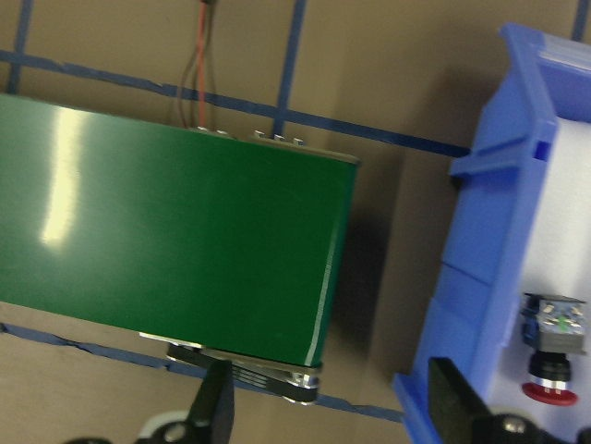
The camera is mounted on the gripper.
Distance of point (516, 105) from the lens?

Somewhere near 28.4cm.

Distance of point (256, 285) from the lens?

Somewhere near 30.8cm.

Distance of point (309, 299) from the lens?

Somewhere near 30.7cm.

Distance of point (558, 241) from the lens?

Somewhere near 34.4cm.

